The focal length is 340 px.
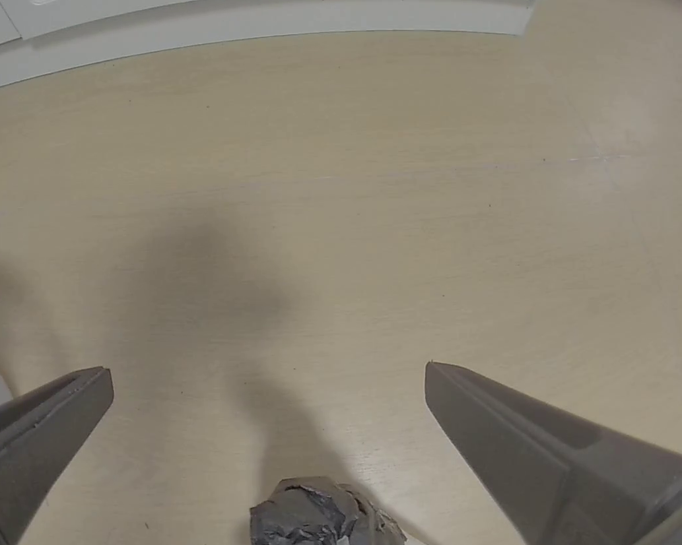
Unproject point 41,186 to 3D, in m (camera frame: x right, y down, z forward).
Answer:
(-0.358, -0.090, 0.302)

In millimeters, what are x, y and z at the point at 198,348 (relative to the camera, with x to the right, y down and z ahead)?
(-121, 70, 283)

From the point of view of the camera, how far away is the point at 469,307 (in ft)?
1.071

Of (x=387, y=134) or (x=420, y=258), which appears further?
(x=387, y=134)

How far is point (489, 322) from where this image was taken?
32.4cm

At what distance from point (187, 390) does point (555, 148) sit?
0.502 meters

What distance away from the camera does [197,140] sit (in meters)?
0.346

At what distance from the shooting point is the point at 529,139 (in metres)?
0.405

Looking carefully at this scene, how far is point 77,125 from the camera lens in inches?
13.12

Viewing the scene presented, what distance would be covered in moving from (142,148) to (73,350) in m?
0.238

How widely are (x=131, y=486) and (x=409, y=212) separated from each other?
0.360m

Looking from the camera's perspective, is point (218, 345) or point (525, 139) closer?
point (218, 345)

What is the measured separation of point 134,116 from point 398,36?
40.0 centimetres

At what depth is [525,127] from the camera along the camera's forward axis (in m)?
0.412

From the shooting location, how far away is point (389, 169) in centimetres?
36.3

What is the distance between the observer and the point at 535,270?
34.7cm

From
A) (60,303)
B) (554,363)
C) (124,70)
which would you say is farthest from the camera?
(124,70)

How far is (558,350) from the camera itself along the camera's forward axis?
1.064 feet

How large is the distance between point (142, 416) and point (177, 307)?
0.102 m

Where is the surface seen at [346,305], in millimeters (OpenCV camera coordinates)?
(6, 30, 313)

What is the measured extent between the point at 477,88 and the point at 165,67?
1.448ft

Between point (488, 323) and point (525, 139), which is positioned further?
point (525, 139)

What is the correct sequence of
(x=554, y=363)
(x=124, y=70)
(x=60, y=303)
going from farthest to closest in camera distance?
(x=124, y=70) → (x=554, y=363) → (x=60, y=303)
